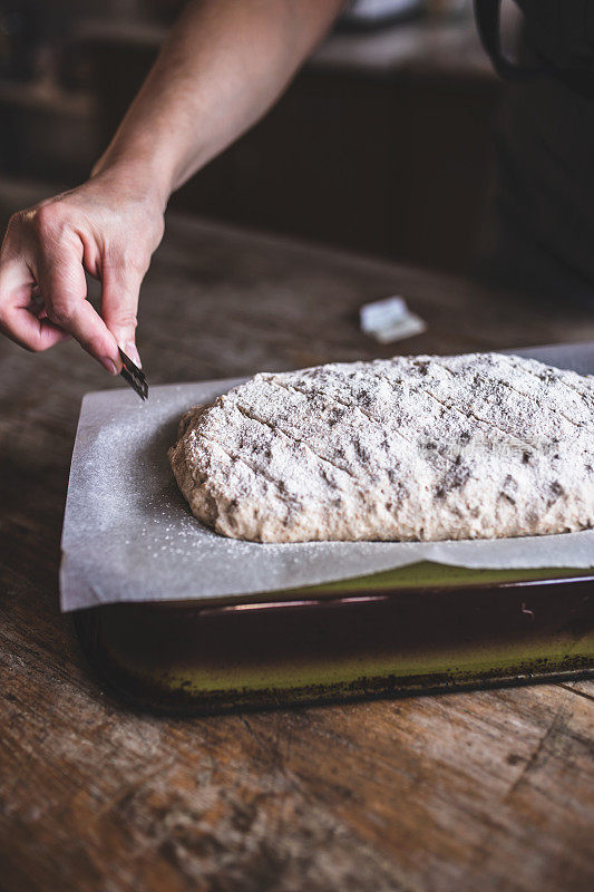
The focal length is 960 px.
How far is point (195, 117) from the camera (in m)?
0.52
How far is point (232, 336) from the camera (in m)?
0.62
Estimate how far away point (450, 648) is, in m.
0.39
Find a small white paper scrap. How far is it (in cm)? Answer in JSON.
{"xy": [390, 320], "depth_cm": 62.3}
